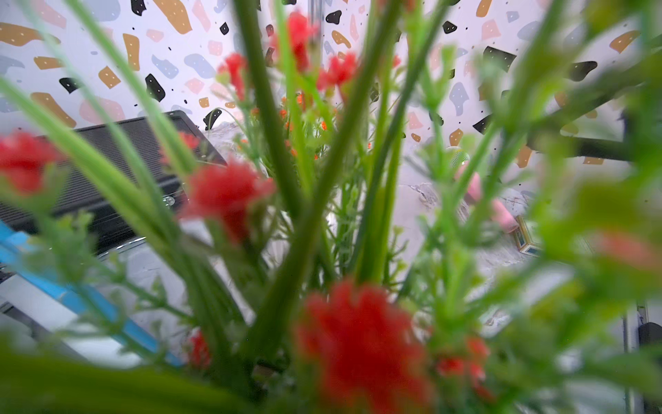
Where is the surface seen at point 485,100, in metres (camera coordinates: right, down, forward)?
(0.315, -0.211, 0.460)

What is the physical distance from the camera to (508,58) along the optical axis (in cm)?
41.1

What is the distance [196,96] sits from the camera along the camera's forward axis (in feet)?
1.638

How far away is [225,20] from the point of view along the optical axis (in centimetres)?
46.8

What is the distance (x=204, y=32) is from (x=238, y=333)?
57.6 centimetres

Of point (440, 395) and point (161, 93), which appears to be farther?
point (161, 93)

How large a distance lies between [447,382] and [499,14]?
0.551 meters

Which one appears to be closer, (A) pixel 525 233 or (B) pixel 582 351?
(B) pixel 582 351

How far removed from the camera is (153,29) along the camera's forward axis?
39.9cm

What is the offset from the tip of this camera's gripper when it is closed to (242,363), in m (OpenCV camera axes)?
(-0.020, -0.018, -0.041)

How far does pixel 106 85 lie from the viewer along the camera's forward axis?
38.8 centimetres

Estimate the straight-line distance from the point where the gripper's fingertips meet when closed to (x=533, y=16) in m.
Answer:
0.554

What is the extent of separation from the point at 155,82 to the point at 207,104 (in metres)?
0.103

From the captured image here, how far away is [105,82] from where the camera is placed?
0.386m

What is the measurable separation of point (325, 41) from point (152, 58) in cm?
40.8

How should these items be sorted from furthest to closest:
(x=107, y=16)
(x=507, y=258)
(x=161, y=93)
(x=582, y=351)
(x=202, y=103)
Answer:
(x=202, y=103) > (x=161, y=93) > (x=107, y=16) > (x=507, y=258) > (x=582, y=351)

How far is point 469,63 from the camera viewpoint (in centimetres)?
44.8

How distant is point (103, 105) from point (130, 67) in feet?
0.251

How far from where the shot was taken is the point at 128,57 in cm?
39.5

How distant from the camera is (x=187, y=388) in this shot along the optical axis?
0.064 m

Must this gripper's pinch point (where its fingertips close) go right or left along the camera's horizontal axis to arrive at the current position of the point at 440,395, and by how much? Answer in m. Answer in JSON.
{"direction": "right", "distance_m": 0.036}

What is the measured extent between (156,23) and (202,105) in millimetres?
144

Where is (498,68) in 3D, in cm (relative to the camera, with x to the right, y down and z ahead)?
(31.5, -25.2, 42.5)

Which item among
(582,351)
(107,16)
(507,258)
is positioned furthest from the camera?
(107,16)

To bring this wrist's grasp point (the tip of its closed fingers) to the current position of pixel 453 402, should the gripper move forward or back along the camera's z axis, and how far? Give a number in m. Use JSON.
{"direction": "back", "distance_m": 0.022}

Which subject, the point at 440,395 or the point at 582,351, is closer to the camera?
the point at 582,351

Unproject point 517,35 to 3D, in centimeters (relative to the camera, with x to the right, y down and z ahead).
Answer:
(32.4, -28.4, 39.2)
